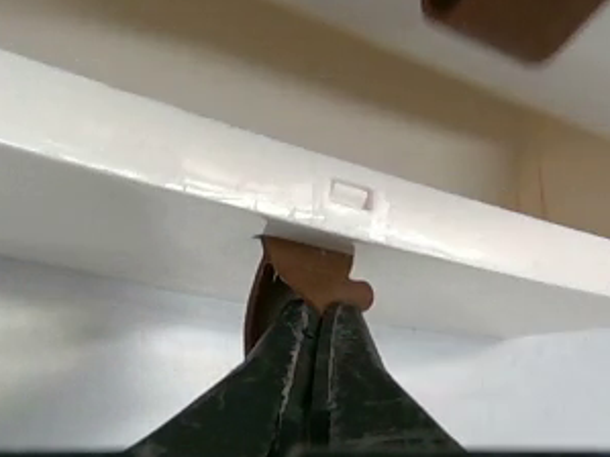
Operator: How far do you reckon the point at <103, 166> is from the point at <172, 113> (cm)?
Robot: ~1.3 cm.
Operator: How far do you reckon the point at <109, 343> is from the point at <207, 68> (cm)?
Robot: ~7.3 cm.
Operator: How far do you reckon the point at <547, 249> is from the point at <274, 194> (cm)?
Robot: ~6.5 cm.
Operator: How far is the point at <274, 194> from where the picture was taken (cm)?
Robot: ~12.7 cm.
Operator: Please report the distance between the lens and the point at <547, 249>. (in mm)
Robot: ~162 mm.
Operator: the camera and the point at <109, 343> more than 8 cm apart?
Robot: Yes.
